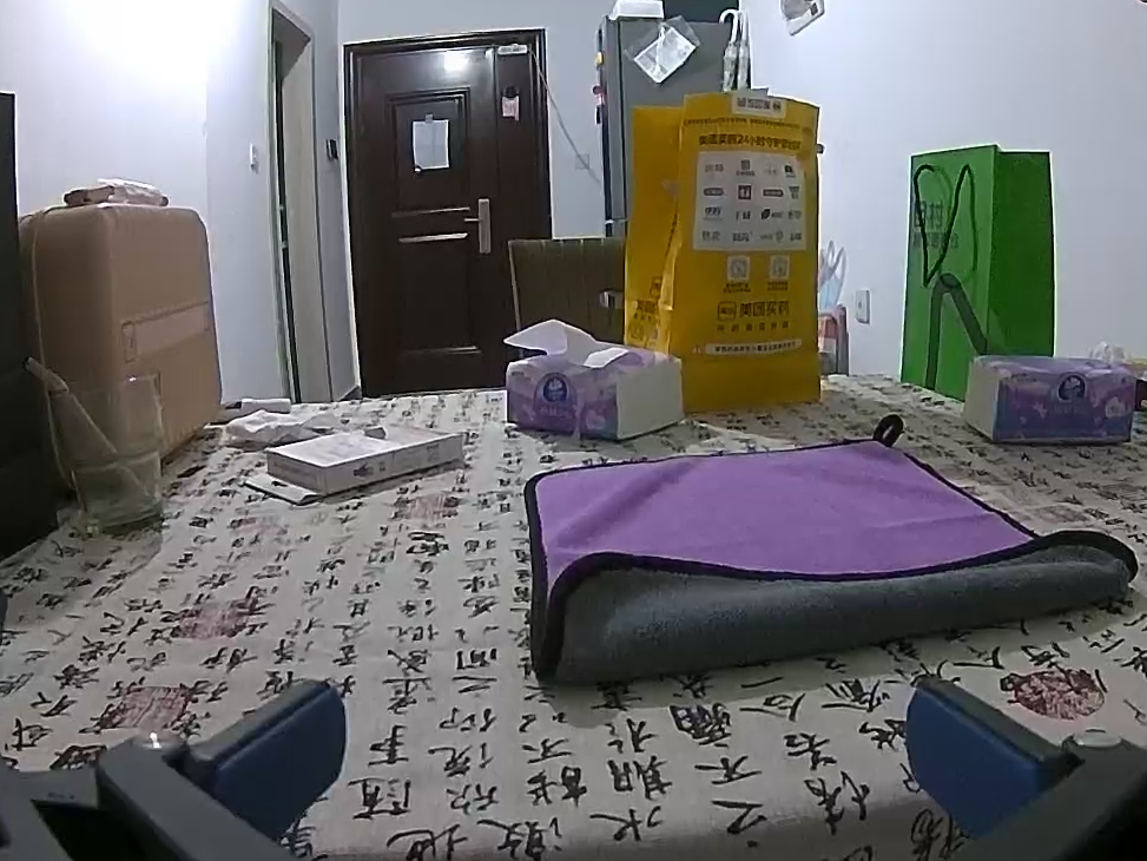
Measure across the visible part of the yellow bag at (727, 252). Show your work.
Real span: about 18.9 cm
Edges: (627, 253), (814, 252)
Span in the image = sqrt((814 - 627)^2 + (253 - 252)^2) = 187 px
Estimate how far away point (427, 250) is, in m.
4.854
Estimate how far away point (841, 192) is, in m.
2.353
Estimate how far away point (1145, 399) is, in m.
0.808
